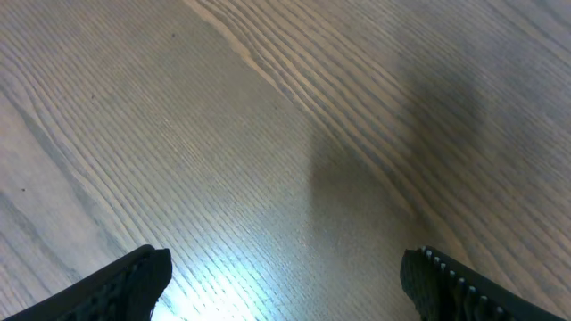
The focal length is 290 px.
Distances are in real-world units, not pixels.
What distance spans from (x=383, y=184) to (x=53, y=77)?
0.331 m

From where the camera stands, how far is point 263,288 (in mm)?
230

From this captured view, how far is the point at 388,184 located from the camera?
240mm

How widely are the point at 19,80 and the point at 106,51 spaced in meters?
0.092

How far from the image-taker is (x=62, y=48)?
0.290 meters

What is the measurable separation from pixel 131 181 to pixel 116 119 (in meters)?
0.062

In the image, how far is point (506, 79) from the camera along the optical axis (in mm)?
251

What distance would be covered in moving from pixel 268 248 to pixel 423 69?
207mm

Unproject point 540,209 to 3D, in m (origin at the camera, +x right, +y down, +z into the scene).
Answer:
(0.200, 0.038, 0.227)

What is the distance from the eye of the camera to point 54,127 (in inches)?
10.72

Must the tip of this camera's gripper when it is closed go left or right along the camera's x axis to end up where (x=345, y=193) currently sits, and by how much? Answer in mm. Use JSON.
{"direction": "right", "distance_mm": 49}

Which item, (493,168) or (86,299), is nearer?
(86,299)

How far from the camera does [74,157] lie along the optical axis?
0.868ft

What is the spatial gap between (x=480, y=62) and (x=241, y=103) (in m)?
0.217

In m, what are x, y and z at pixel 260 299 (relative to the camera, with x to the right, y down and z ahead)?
(-0.022, 0.109, 0.229)

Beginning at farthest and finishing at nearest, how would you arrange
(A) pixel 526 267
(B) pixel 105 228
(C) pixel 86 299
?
(B) pixel 105 228
(A) pixel 526 267
(C) pixel 86 299

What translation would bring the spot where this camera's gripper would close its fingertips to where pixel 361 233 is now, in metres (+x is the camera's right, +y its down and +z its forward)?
(0.061, 0.025, 0.138)

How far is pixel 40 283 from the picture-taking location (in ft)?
0.799

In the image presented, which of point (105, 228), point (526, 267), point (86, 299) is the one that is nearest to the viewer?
point (86, 299)

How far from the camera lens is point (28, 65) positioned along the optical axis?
0.946 feet

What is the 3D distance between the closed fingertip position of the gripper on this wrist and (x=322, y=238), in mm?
145

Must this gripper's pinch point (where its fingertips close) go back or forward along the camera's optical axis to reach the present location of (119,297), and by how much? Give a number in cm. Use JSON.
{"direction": "back", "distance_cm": 2.0}

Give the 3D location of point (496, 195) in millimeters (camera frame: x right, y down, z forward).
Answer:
(169, 28, 232)

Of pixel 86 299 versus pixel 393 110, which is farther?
pixel 393 110

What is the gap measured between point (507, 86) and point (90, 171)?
1.240ft

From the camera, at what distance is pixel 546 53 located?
25.3cm
